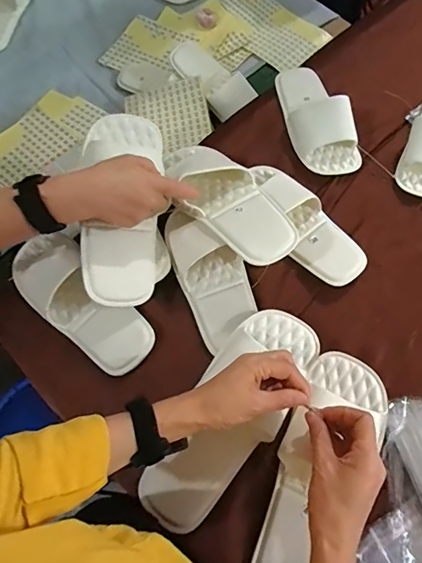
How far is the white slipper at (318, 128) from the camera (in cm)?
70.5
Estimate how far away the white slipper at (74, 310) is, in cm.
55.3
